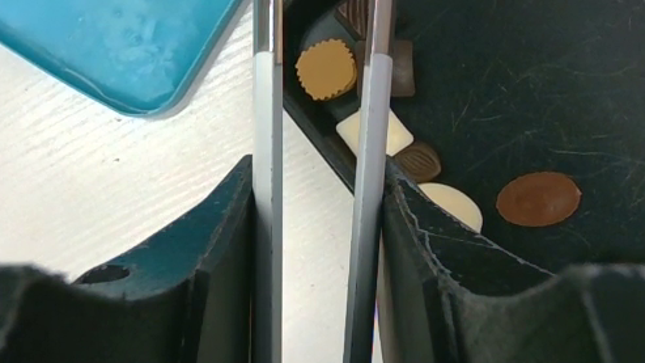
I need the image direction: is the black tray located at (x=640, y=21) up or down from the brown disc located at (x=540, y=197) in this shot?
up
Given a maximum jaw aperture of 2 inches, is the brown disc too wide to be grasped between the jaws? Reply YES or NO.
NO
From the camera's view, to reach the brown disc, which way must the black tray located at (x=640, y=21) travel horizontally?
left
